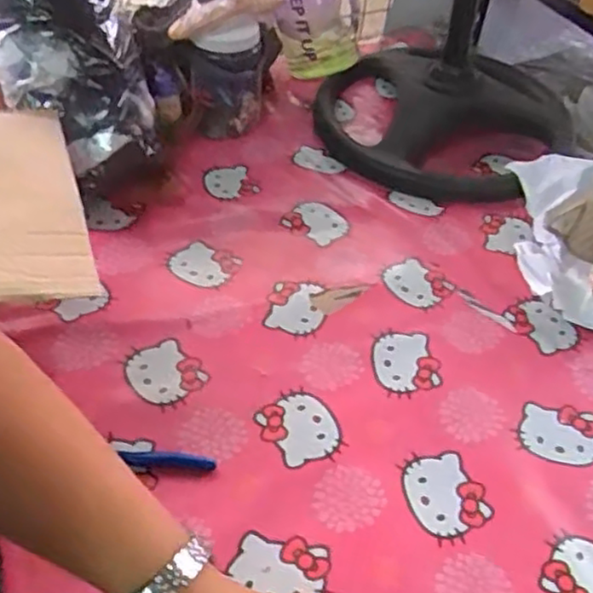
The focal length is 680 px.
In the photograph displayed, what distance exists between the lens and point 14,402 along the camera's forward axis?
361 millimetres

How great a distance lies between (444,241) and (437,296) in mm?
101

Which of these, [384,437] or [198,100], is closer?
[384,437]

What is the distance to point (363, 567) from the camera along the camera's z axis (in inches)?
23.03

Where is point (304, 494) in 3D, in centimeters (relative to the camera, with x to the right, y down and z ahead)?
(0.8, 18.1, 62.6)

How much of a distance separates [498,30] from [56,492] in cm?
132.1

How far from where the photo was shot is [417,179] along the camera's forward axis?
92.8cm

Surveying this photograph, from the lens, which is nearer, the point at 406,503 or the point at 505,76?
the point at 406,503

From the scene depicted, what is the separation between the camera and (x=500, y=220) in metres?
0.904

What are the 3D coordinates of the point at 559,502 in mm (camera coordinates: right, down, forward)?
(245, 192, 627)

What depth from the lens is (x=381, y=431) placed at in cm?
67.4

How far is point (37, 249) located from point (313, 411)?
31.0 centimetres

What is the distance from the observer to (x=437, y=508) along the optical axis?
622 mm

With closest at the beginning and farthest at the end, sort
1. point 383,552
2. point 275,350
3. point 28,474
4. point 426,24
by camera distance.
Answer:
1. point 28,474
2. point 383,552
3. point 275,350
4. point 426,24

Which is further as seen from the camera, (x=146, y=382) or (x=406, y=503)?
(x=146, y=382)

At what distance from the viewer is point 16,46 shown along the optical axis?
783 mm

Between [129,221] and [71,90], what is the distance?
0.171 meters

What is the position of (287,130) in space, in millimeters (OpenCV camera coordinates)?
(-13, -255, 1034)

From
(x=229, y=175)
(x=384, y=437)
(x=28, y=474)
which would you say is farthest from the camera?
(x=229, y=175)

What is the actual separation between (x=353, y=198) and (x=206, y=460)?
42.7cm

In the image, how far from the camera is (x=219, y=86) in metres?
0.993

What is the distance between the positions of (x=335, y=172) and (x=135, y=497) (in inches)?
26.14

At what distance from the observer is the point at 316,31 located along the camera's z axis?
3.634 feet
